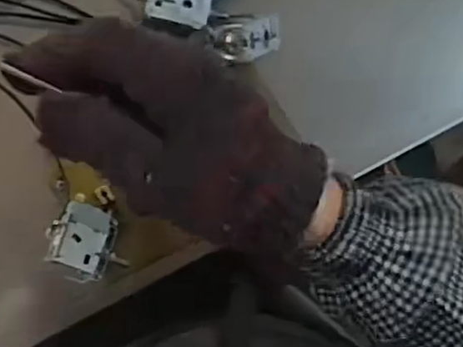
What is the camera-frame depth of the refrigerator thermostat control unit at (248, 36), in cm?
41.8
